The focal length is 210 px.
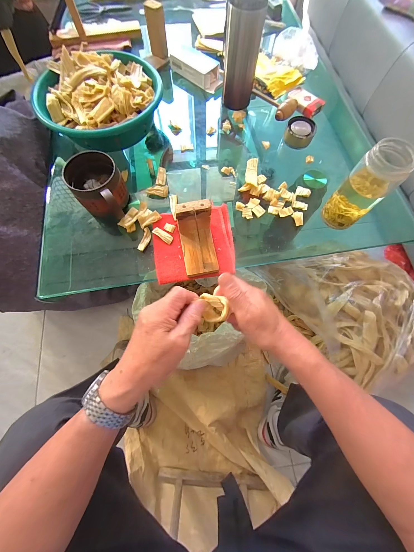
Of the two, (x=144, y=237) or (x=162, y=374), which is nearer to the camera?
(x=162, y=374)

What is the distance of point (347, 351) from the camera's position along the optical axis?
2.091 feet

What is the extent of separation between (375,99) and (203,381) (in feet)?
3.868

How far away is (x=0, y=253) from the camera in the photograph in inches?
19.17

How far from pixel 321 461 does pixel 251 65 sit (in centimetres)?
79.0

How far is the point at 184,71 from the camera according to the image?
592 millimetres

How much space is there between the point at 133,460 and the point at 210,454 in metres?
0.226

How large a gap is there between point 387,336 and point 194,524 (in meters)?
0.795

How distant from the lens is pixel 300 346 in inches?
10.26

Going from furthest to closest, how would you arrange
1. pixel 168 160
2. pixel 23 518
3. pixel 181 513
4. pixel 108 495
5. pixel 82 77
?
pixel 168 160 → pixel 181 513 → pixel 82 77 → pixel 108 495 → pixel 23 518

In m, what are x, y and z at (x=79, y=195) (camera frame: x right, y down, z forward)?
(-0.236, -0.149, 0.391)

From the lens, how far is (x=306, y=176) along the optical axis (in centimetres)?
49.2

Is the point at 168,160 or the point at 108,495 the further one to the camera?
the point at 168,160

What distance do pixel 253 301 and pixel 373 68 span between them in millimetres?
1099

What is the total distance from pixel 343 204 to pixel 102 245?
1.543ft

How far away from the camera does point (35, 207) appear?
500 mm

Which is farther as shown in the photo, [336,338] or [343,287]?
[343,287]

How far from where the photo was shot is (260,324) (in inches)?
10.32

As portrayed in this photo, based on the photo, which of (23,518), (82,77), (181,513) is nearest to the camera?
(23,518)

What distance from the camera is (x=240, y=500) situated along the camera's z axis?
40.6 centimetres

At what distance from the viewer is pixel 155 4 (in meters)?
0.528

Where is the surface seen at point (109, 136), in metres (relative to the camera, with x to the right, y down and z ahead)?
(-0.199, -0.284, 0.432)

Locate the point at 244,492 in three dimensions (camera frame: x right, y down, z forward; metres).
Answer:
(0.106, 0.615, 0.600)
